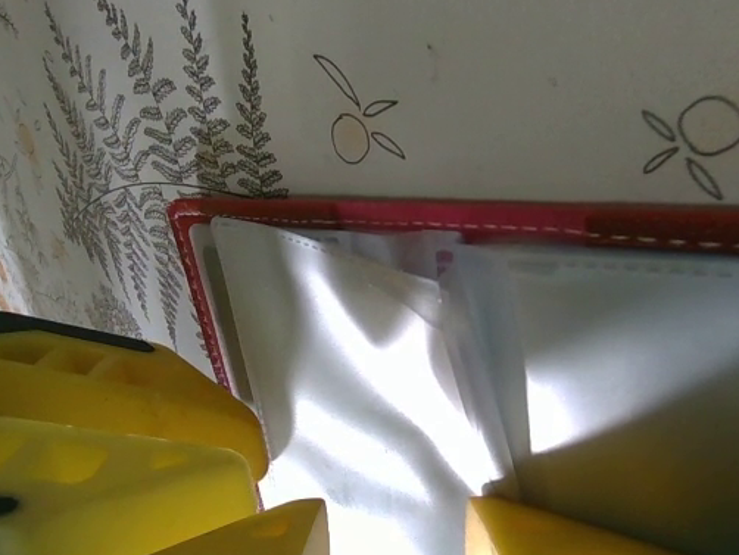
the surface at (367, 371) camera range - 0.10 metres
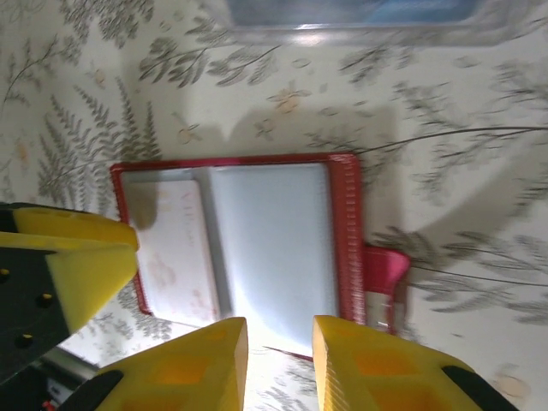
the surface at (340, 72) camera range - 0.13 metres
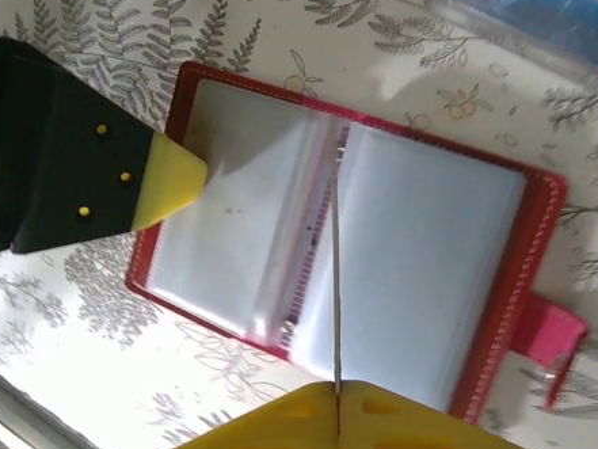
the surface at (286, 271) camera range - 0.21 metres
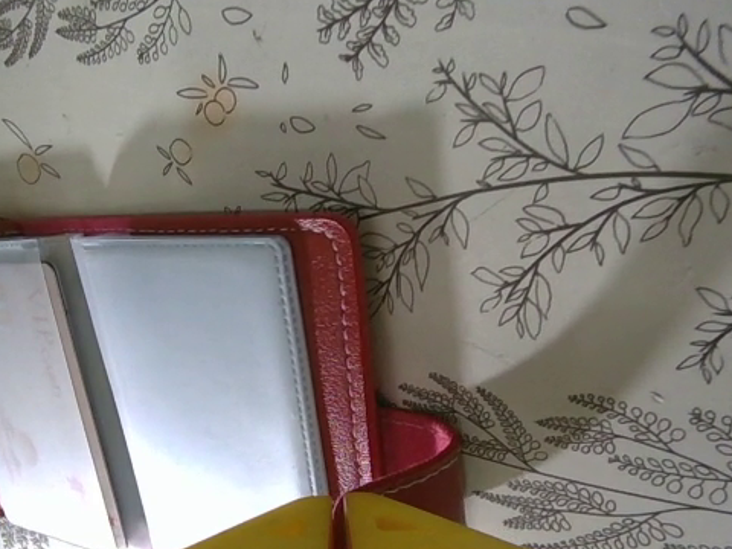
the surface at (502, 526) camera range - 0.12 metres
